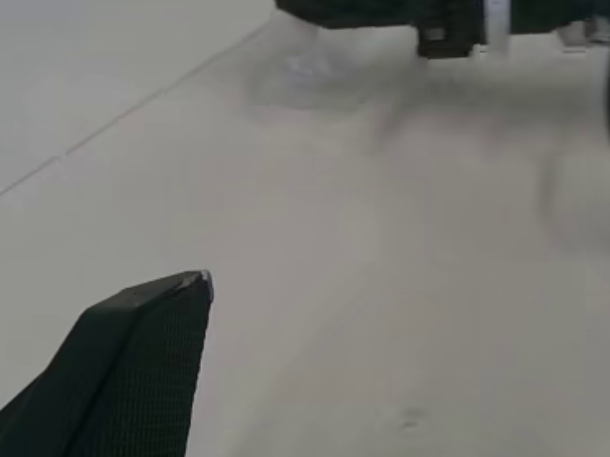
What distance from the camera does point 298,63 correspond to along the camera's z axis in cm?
41.2

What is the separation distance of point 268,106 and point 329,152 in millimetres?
58

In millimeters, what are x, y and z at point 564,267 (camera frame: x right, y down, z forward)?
(109, 16, 264)

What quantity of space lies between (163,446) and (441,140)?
0.28 m

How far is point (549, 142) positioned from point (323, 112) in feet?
0.41

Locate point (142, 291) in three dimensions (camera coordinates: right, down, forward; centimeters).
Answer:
(-2.2, 0.9, 9.0)

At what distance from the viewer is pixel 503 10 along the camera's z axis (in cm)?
28.8

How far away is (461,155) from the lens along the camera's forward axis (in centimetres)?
33.0

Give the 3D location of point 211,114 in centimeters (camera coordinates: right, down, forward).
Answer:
(-5.2, -6.4, 37.3)

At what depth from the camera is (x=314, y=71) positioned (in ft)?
1.32

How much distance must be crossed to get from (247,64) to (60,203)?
15.3 cm

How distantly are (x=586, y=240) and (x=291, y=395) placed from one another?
0.15 metres

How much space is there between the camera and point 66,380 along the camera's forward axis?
6.9 cm

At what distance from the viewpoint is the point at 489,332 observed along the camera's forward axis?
24.1 cm

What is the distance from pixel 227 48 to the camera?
0.43 metres

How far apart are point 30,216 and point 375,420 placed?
0.628ft

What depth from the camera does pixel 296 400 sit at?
22.5cm

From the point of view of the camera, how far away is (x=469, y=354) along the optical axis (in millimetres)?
234
